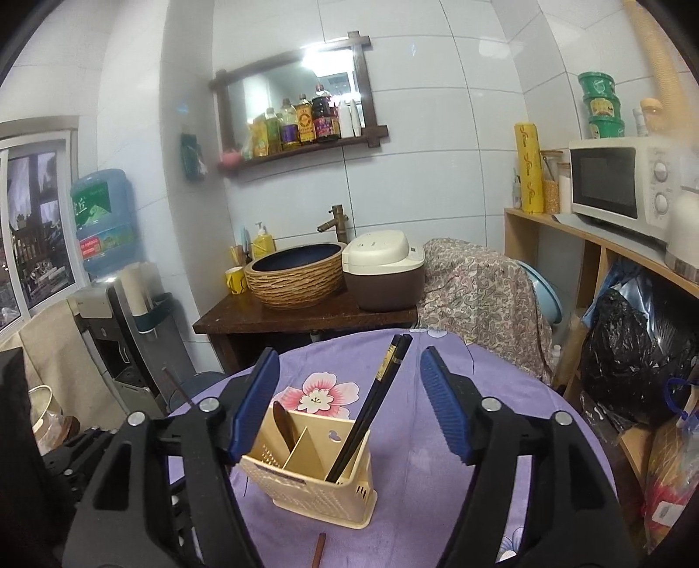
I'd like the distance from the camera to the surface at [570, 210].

664 mm

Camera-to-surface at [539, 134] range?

814 mm

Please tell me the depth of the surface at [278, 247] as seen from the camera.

1209 mm

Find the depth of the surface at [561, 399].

312 mm

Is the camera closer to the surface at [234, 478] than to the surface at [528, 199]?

yes

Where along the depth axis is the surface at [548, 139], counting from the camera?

767 mm

